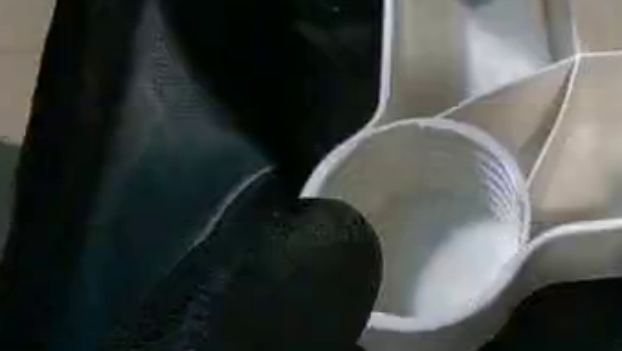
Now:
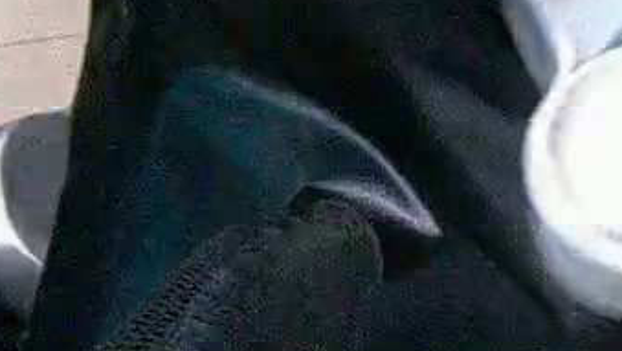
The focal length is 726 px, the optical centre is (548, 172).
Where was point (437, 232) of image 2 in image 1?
hidden
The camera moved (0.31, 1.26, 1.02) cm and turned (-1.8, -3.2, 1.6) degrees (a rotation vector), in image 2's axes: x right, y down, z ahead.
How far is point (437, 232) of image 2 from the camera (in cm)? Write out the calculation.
In image 1: hidden, so can't triangulate
Estimated depth ≈ 19.1 cm
